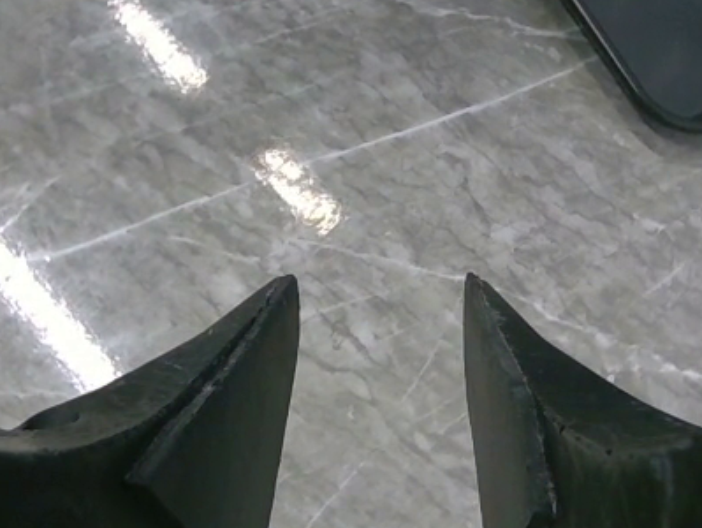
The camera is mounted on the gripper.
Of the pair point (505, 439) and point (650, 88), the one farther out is point (650, 88).
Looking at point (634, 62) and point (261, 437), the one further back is point (634, 62).
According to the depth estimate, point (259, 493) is 117 mm from the camera.
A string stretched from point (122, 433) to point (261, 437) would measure 49 mm.
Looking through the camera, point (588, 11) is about 352 mm away.
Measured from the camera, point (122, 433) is 71 mm away.
